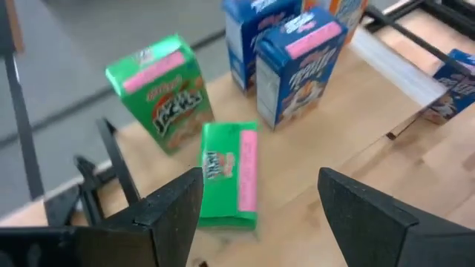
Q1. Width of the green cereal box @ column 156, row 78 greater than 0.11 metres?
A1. no

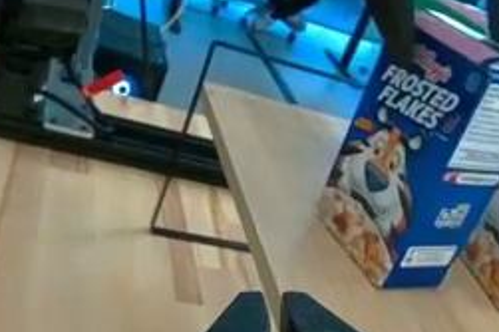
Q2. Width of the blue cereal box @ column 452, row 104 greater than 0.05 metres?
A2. yes

